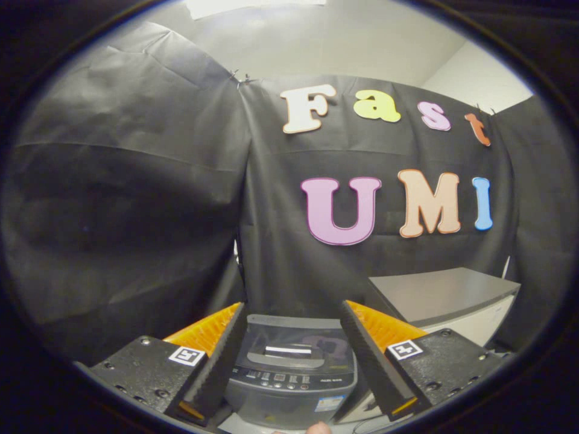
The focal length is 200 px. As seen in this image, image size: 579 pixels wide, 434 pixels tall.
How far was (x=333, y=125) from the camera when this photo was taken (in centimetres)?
72.1

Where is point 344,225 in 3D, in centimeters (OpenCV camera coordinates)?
(19.8, 3.3, 69.7)

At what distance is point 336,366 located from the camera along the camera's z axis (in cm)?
35.5

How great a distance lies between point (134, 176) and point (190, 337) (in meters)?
0.41

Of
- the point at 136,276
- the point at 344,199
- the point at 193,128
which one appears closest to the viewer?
the point at 136,276

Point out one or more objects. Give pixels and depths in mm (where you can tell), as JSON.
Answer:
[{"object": "washing machine", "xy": [290, 386]}, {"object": "square black-and-white coded tag", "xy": [187, 355], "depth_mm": 57}, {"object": "white cabinet", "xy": [447, 301]}, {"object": "blue-and-white sticker", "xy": [329, 402]}, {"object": "matching tag", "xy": [405, 349], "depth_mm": 57}]

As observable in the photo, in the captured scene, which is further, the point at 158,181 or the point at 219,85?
the point at 219,85

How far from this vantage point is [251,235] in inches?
28.42

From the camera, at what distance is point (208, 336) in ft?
0.28

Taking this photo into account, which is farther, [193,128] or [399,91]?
[399,91]

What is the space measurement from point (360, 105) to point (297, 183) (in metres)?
0.54

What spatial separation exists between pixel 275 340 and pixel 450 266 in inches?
31.20

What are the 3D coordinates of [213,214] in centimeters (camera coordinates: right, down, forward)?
(-24.2, -1.2, 60.1)

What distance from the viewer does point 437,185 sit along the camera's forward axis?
66.7 cm

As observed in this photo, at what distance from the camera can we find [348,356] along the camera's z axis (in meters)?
0.39

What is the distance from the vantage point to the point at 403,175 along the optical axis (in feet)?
2.24

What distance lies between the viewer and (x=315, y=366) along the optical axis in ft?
1.16

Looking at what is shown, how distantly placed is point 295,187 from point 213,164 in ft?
1.01
